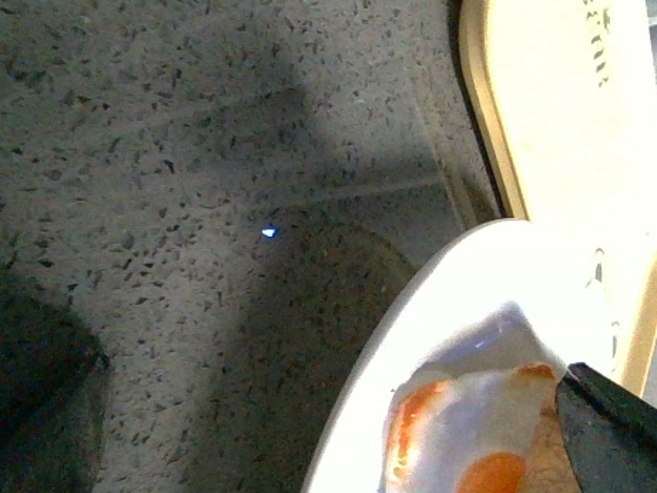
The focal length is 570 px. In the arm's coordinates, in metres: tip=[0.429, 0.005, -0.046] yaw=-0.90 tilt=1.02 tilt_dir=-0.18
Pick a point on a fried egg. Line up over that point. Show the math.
Fried egg: at (459, 432)
Spot straight below the gripper: (323, 381)
Error right in the image ~ 0.063 m
Error up in the image ~ -0.018 m
Image right, in the arm's axes = (cos(yaw), sin(yaw)) = (cos(-0.90), sin(-0.90)) = (0.622, -0.783)
Image up, in the arm's axes = (-sin(yaw), cos(yaw)) = (0.783, 0.622)
Move = error right * image right + error up * image up = 0.063 * (0.622, -0.783) + (-0.018) * (0.783, 0.622) = (0.025, -0.061) m
Target = tip + move = (0.429, 0.005) + (0.025, -0.061) = (0.454, -0.056) m
Length of the move = sqrt(0.025**2 + (-0.061)**2) = 0.066 m
Lined up already (within 0.02 m)? 0.066 >= 0.02, so no
